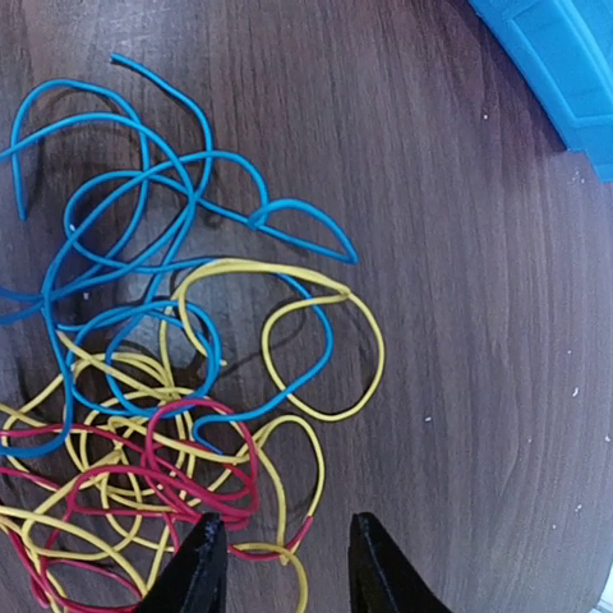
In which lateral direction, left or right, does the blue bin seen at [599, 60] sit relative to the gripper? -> right
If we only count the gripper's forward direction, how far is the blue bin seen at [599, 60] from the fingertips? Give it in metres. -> 0.117
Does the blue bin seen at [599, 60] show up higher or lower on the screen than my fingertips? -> higher
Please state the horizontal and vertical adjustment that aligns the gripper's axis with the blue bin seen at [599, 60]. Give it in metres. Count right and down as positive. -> (0.150, -0.135)
